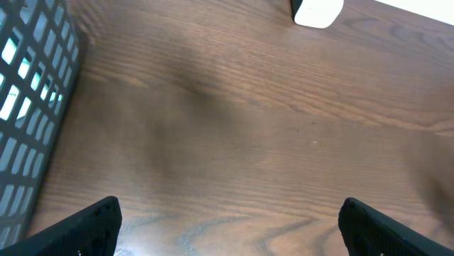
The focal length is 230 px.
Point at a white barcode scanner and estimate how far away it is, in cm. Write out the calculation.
Pixel: (316, 13)
Opposite edges: (293, 14), (338, 14)
Size in the image = 338 − 293 = 45 px
True size ≈ 9.0 cm
Distance from the camera = focal length × true size ÷ size in the image = 230 × 9.0 ÷ 45 = 46.0 cm
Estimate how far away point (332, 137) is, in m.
0.42
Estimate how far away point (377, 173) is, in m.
0.42
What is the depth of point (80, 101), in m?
0.32
